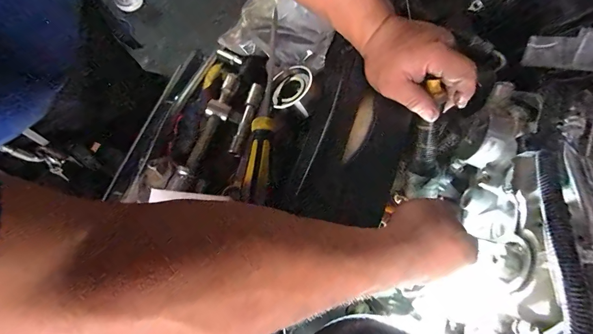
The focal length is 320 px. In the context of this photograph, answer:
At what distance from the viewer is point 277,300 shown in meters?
0.205

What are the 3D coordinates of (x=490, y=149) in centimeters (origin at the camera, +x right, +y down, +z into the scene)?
(24.7, -2.2, 40.3)

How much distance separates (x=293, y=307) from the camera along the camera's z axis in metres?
0.213

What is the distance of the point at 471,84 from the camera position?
318mm

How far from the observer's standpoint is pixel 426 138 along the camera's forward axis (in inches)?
14.76

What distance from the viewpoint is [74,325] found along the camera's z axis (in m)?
0.149

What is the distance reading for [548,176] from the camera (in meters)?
0.305

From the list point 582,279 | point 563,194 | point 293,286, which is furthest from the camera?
point 563,194

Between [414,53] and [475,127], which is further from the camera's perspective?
[475,127]

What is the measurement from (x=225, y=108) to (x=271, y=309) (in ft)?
0.806

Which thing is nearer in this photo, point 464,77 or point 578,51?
point 464,77

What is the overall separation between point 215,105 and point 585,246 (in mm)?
377

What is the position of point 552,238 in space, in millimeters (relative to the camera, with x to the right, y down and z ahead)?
(225, 63, 279)

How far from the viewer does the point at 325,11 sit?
34.1 cm

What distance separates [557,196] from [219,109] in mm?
356

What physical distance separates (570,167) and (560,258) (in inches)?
3.63

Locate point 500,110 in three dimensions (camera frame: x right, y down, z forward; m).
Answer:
(0.263, -0.073, 0.409)

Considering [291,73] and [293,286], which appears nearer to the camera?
[293,286]

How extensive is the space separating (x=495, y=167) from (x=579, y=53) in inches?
5.91

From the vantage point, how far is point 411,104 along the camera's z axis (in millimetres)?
348

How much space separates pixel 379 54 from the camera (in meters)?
0.336

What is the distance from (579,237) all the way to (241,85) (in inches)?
14.31

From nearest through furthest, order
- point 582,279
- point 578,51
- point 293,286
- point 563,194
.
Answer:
point 293,286 → point 582,279 → point 563,194 → point 578,51
